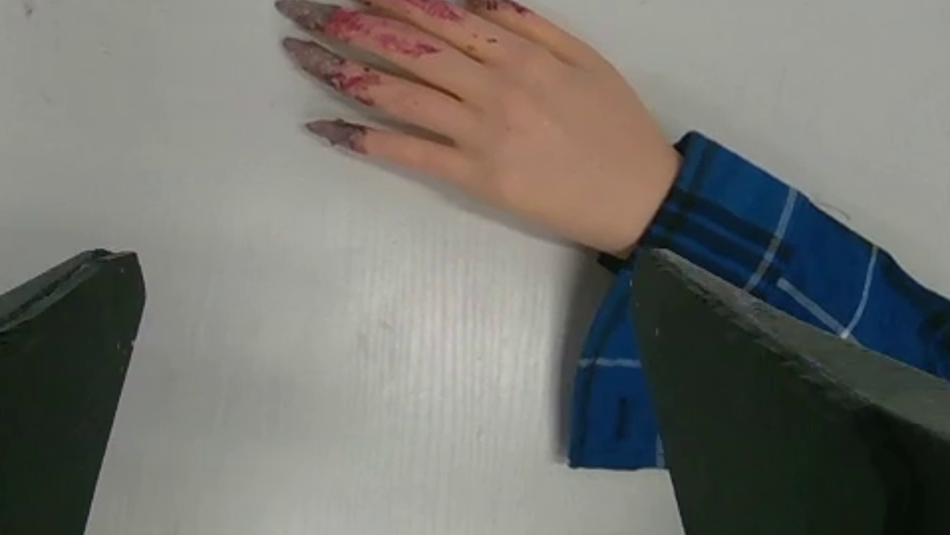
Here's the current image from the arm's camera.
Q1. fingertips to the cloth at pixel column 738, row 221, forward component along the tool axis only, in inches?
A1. I'd say 4.5in.

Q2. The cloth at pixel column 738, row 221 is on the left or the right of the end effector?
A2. Easy: right.

